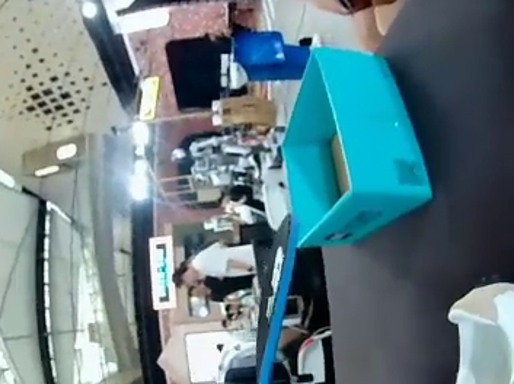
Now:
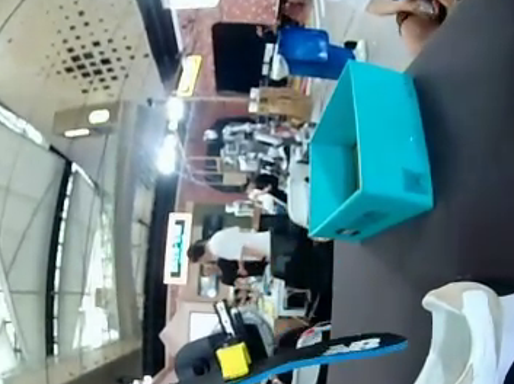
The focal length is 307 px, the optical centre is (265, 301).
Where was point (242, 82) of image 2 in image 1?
[202, 97]
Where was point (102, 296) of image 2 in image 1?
[95, 330]
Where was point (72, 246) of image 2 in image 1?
[58, 285]
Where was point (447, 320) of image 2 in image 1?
[477, 331]
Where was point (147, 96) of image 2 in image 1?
[111, 125]
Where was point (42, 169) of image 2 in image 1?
[18, 212]
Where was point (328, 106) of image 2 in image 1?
[296, 106]
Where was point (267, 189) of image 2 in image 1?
[242, 201]
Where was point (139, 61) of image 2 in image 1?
[98, 91]
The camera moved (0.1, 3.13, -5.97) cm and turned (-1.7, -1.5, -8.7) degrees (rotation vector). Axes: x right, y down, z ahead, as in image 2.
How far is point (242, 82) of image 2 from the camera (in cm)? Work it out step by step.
Same point in image 1: (202, 97)
Lens distortion: too large to triangulate
Depth by eye ≈ 518.8 cm
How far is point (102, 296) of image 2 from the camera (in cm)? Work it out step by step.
Same point in image 1: (95, 330)
Lens distortion: too large to triangulate
Depth by eye ≈ 670.7 cm
